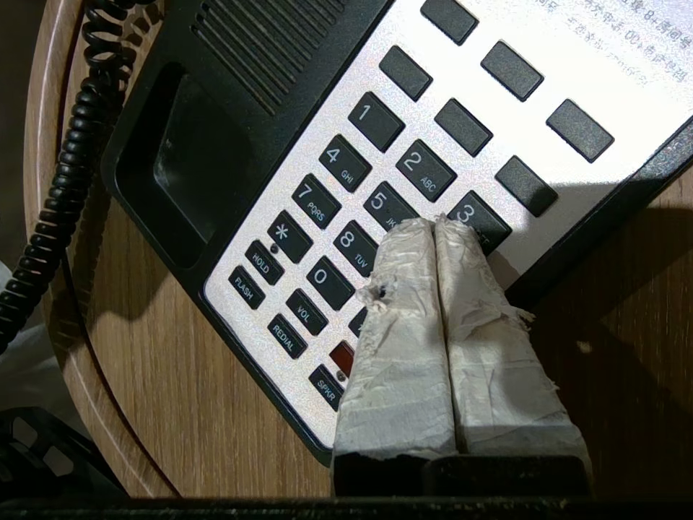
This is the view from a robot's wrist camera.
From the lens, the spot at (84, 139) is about 0.23 m away.
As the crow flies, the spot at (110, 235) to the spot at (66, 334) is 0.06 m.
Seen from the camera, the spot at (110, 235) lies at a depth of 0.24 m.
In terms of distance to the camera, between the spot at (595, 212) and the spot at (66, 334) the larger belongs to the spot at (66, 334).
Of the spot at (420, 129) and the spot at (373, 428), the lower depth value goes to the spot at (373, 428).
